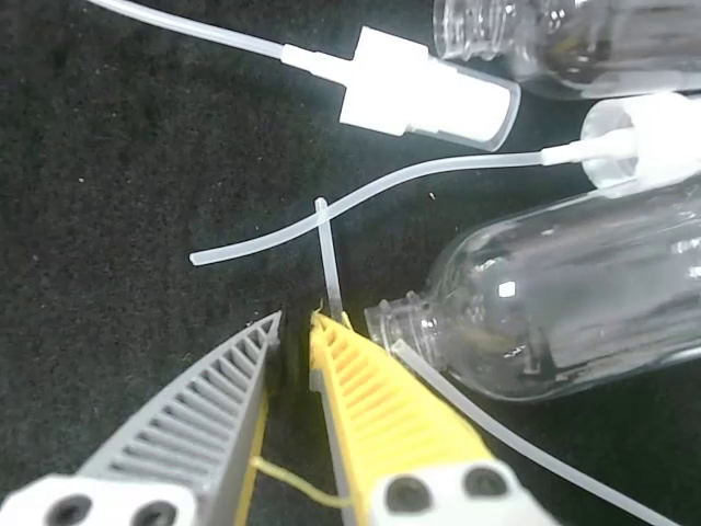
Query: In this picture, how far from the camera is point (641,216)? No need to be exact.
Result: Around 11 cm.
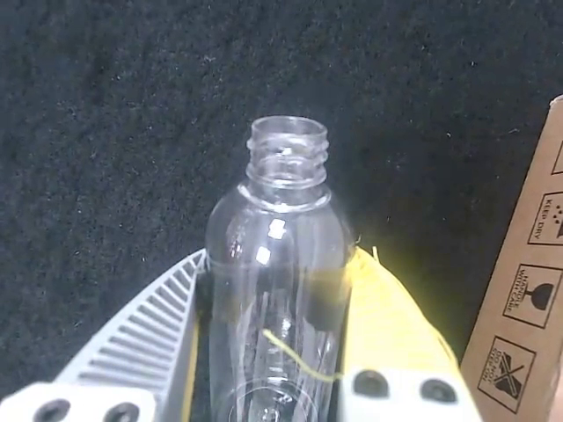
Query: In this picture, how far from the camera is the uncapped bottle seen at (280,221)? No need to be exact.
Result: Around 10 cm.
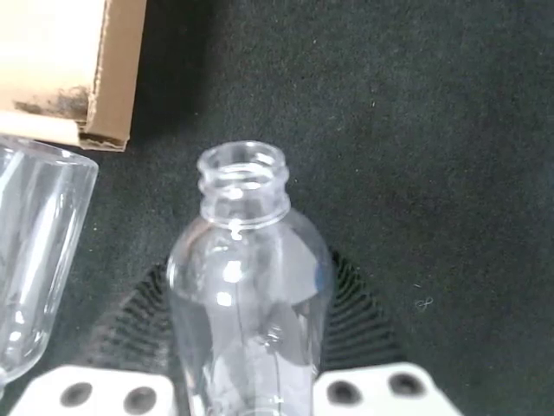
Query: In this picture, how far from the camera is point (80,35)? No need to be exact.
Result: Around 16 cm.
